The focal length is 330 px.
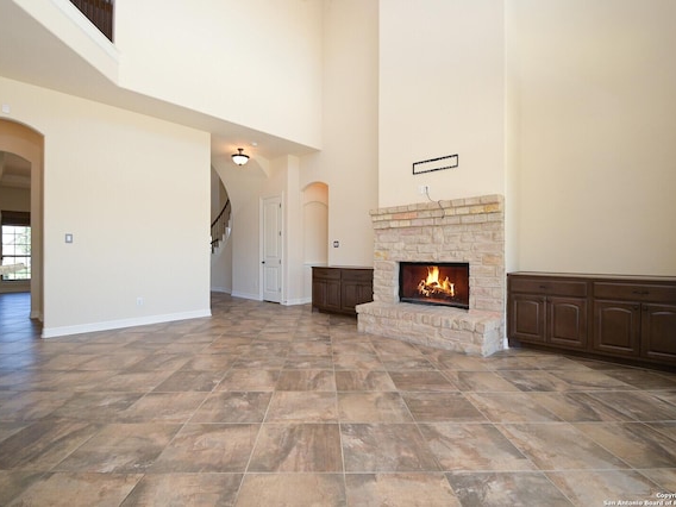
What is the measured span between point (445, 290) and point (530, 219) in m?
1.46

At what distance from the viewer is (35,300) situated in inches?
221

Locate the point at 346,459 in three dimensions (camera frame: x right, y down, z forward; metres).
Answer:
(0.04, 1.12, 1.79)

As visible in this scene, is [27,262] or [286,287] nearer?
[286,287]

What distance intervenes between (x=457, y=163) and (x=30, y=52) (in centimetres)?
514

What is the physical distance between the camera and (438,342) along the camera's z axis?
4.06 m

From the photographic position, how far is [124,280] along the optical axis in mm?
4946

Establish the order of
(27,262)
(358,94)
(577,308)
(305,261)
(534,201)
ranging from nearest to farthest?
(577,308)
(534,201)
(358,94)
(305,261)
(27,262)

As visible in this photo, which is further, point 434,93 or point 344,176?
point 344,176

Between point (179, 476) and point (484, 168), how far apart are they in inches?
168

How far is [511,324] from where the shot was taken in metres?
4.07

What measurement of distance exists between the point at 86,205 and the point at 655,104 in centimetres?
717

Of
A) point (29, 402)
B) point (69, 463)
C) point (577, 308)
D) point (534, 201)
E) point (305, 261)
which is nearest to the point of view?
point (69, 463)

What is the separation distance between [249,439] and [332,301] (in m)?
4.16

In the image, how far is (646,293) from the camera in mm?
3305

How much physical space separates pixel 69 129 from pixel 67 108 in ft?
0.91

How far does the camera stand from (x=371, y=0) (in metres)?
6.09

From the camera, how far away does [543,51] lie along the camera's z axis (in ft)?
14.4

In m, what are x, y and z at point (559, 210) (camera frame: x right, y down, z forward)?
(2.82, -0.56, 4.33)

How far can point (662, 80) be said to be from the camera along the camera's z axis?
3.72 metres

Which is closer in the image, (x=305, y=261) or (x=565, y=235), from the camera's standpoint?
(x=565, y=235)

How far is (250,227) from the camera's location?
8.07 metres

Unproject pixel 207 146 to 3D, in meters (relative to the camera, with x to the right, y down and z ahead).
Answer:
(-2.37, -1.93, 5.89)
